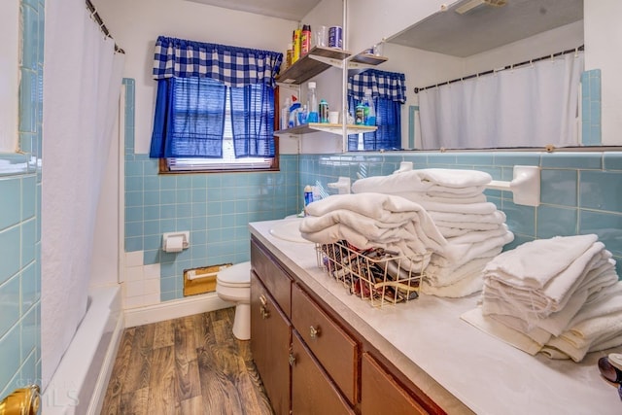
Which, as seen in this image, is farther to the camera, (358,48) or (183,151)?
(183,151)

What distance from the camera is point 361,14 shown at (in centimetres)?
176

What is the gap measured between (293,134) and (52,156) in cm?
167

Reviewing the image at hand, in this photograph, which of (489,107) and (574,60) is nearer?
(574,60)

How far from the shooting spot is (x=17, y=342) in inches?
25.7

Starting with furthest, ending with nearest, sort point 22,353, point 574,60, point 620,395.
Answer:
point 574,60 → point 22,353 → point 620,395

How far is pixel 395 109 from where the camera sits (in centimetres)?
146

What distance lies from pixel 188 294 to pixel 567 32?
8.38 ft

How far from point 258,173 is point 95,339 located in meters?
1.52

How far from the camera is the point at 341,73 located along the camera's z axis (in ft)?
6.48

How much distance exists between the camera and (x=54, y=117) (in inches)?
45.8

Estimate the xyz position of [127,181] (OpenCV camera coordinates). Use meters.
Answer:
(-1.25, -0.18, 2.27)

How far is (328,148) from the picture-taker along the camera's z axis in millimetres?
2213

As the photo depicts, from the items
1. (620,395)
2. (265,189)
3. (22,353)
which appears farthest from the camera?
(265,189)

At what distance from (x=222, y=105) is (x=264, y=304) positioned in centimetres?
157

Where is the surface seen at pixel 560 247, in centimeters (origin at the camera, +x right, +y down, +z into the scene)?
(50, 8, 67)

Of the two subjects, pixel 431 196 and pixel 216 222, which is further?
pixel 216 222

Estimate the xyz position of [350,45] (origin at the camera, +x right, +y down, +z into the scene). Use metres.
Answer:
(0.22, -0.91, 1.87)

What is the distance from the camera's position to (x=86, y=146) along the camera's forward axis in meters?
1.51

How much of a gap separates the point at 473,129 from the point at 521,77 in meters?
0.20

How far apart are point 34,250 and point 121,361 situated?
1527 mm

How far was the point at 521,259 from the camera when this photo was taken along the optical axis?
65 cm

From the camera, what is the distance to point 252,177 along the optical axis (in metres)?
2.62
